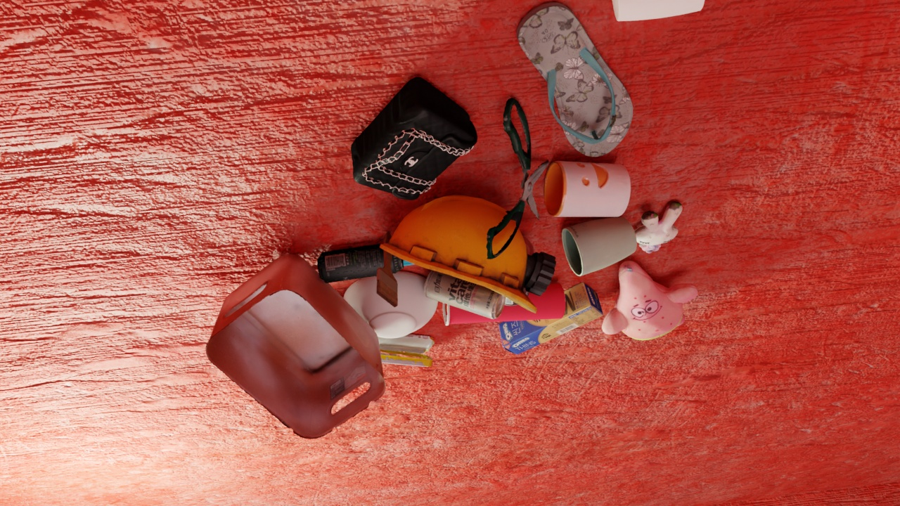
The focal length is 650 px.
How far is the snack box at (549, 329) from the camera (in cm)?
128.1
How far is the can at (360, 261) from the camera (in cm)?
106.7
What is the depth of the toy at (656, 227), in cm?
110.1
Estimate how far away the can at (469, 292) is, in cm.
112.1
